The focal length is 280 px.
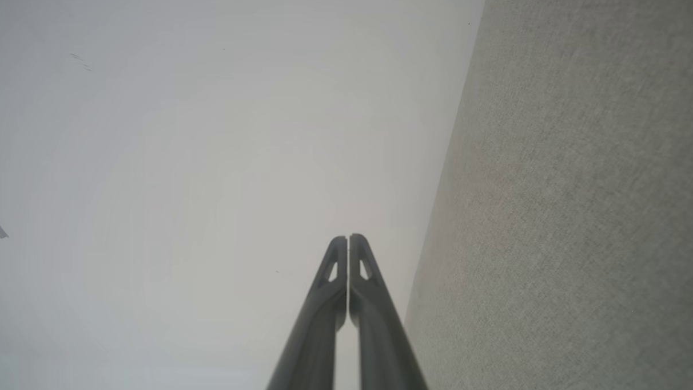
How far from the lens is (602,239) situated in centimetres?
14.9

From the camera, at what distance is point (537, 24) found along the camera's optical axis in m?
0.207

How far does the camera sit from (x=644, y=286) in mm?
127

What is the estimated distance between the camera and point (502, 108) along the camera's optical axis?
254 millimetres

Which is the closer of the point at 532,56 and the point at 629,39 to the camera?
the point at 629,39

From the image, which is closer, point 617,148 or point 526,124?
point 617,148

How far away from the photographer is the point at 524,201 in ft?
0.714

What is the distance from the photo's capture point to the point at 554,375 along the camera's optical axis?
0.182 m

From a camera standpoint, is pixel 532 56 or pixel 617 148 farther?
pixel 532 56

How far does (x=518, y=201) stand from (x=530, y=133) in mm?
54

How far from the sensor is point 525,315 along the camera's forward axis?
0.215 meters

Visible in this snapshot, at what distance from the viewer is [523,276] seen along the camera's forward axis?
217mm

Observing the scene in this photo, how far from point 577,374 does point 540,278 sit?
6.0 cm

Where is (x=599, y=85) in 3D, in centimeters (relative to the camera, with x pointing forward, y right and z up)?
(15.0, 13.9, 6.0)

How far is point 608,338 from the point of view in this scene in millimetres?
145

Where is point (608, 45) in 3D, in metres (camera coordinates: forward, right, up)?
(0.143, 0.139, 0.079)

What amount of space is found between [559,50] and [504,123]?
7.8 cm

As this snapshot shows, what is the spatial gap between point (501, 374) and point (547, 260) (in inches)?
4.88

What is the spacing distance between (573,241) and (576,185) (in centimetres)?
3.4

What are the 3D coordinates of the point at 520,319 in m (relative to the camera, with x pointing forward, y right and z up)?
(0.220, 0.137, -0.098)
